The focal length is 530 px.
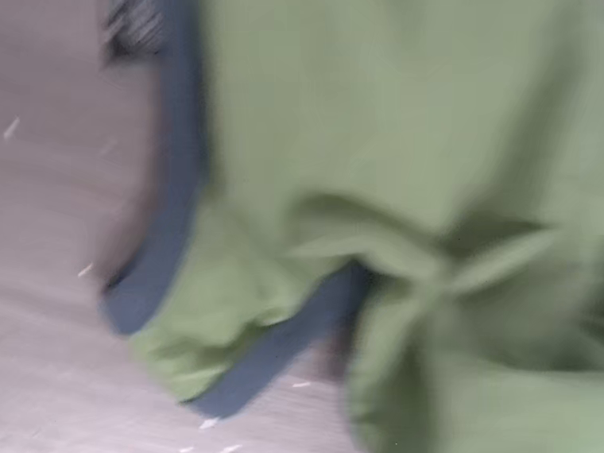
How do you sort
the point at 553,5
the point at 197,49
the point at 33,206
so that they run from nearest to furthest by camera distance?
the point at 33,206, the point at 197,49, the point at 553,5

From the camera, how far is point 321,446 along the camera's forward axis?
233mm

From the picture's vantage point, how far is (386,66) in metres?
0.238

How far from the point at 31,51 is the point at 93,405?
0.129m

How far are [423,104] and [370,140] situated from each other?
2.8cm

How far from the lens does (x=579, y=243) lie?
263 mm

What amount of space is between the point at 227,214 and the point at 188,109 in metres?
0.041

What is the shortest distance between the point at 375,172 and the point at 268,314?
0.228 feet

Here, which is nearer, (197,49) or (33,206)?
(33,206)

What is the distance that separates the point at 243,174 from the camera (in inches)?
8.39

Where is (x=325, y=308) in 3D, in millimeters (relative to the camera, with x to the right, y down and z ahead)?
(8, 32, 226)

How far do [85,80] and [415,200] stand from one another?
141mm

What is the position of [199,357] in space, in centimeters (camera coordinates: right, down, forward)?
(-4.2, 5.0, 21.1)

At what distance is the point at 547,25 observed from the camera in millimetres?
272

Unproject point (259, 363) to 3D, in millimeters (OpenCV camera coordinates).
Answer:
(-19, 53, 219)

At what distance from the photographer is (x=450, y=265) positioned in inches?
9.34

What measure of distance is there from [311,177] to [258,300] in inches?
2.01

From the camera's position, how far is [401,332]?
0.217 meters

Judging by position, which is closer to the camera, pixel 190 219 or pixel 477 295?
pixel 190 219

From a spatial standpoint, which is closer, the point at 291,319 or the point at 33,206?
the point at 33,206

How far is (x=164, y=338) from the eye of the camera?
0.205 m

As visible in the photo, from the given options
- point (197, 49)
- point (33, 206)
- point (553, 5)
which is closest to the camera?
point (33, 206)

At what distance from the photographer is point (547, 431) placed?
0.591 feet
